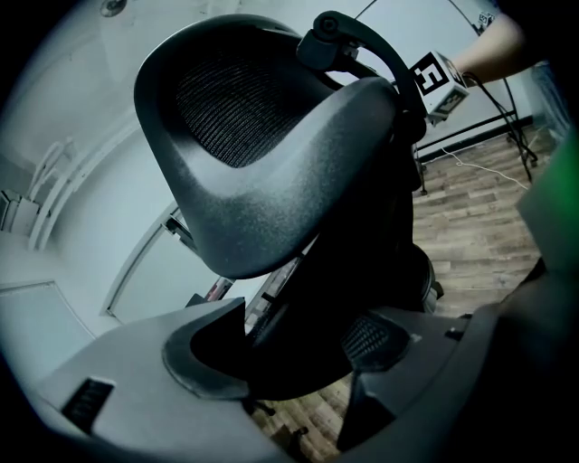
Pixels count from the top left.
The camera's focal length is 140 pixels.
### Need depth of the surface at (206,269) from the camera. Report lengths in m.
1.408 m

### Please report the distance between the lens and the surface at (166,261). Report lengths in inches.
47.1 in

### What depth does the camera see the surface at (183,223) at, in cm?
137.1 cm

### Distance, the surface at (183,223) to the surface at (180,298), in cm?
86.9 cm

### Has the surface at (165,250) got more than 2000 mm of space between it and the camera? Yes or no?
No

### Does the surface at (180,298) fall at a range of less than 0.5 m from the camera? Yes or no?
No

